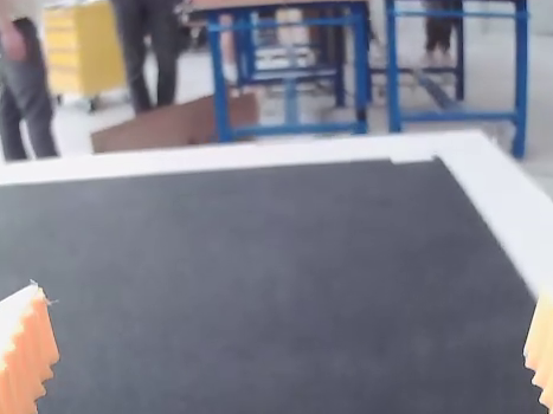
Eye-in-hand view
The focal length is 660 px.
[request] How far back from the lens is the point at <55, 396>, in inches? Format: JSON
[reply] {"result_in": 19.3}
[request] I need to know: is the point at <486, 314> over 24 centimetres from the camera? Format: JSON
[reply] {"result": true}
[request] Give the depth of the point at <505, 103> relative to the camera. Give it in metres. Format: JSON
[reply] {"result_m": 4.191}
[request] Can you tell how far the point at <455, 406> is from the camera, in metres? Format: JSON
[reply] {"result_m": 0.453}
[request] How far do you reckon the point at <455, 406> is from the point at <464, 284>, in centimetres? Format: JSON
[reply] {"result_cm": 19.4}
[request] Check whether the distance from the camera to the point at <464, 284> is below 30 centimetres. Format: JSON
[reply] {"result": false}
